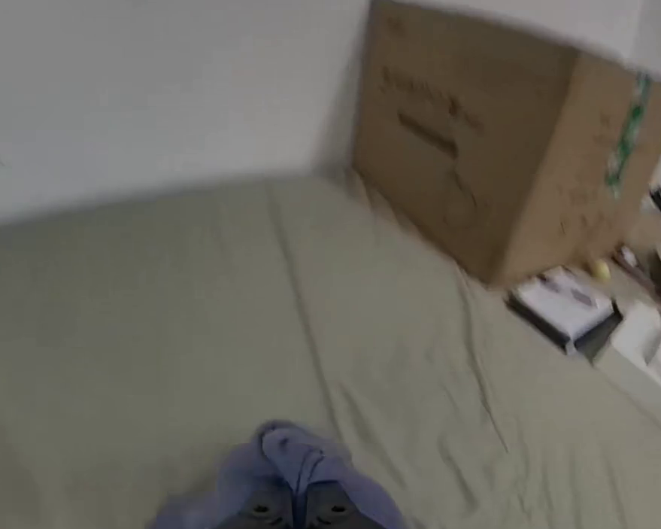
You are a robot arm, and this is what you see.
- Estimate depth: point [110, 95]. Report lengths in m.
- 0.833 meters
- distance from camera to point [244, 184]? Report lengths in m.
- 1.029 meters
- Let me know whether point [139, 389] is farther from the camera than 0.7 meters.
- no
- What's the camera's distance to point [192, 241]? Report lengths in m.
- 0.798 meters
